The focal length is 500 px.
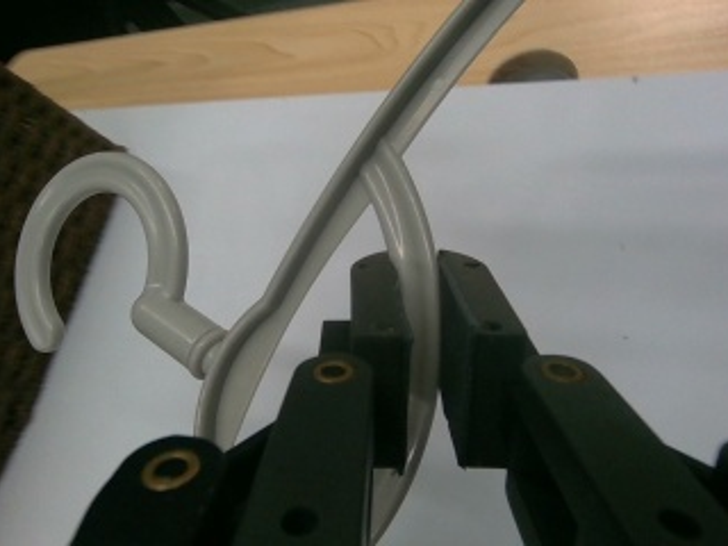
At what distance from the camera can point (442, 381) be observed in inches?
3.60

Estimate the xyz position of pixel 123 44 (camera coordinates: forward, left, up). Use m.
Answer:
(0.439, 0.214, 0.204)

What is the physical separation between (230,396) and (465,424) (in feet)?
0.159

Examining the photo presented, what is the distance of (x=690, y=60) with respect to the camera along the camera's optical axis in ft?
0.790

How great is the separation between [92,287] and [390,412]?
301 mm

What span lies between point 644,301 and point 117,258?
30.0 cm

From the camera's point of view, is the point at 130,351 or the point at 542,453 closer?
the point at 542,453

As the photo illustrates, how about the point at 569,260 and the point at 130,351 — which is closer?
the point at 569,260

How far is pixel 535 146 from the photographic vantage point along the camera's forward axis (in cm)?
23.8

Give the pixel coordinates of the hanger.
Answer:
(342, 228)

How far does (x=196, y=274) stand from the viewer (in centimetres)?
29.0

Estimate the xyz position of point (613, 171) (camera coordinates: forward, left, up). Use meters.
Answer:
(0.220, -0.112, 0.045)

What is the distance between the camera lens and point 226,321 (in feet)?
0.888

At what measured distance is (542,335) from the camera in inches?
8.16

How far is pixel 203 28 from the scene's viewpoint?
405mm

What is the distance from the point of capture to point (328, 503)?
4.9 centimetres

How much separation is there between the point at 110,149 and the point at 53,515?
8.84 inches
